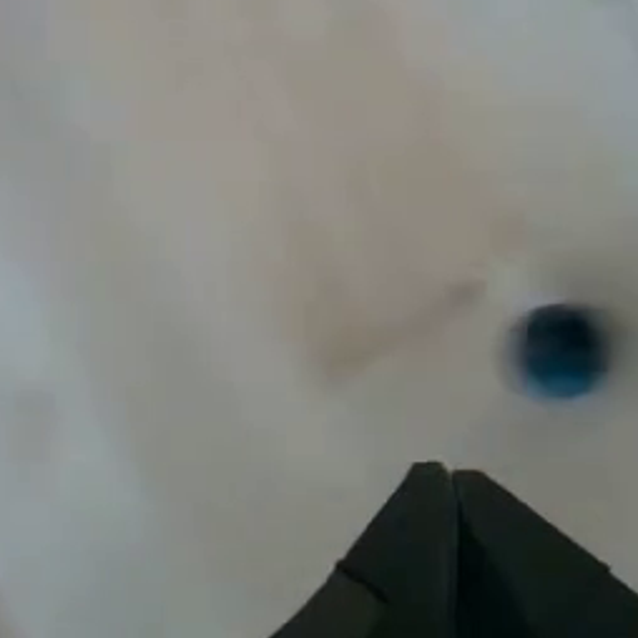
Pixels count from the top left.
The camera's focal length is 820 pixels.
If I pad the canvas so the dark berry ends up centred, which side needs the extra padding, left or right?
right
For someone facing the lens head-on, which arm, left or right, would have to reach across their body to touch the dark berry?
right
